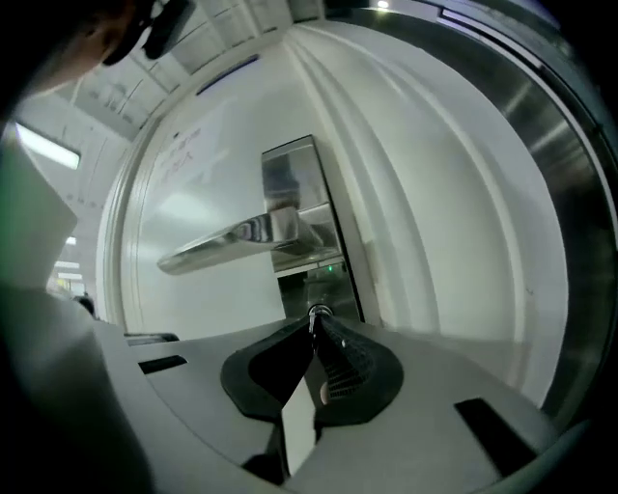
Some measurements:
Prompt: I want to know how far the door handle at 242,236 is from the camera. Roughly is fine.
Response: 8 cm

Prompt: Depth of the spot at 389,199 from the viewer? Roughly is fine.
Response: 9 cm

Prompt: distance from camera to the spot at 353,266? Roughly is fine.
Response: 12 cm

Prompt: the depth at the spot at 412,308? Roughly is fine.
Response: 8 cm

Prompt: The spot at 241,243 is how far from the camera? Roughly is fine.
Response: 8 cm

Prompt: From where the camera is, is the spot at 265,192 the more distant one compared to the spot at 224,139? Reply YES or NO.
Response: NO

Prompt: Give me the range from the camera to the spot at 405,205. Roughly is fine.
Response: 9 cm

